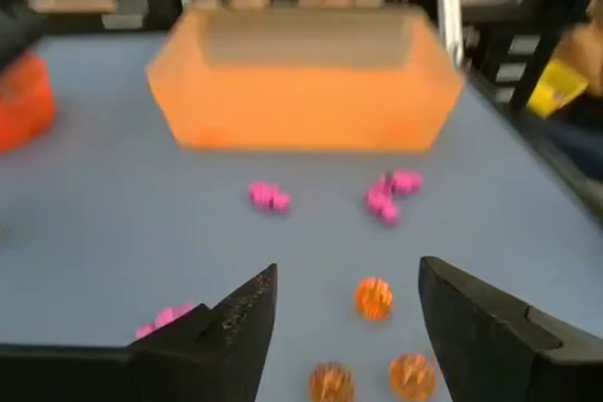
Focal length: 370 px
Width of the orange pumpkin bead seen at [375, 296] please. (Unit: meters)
0.022
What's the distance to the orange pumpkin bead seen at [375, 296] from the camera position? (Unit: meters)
0.218
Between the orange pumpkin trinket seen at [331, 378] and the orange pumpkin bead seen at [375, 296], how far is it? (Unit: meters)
0.054
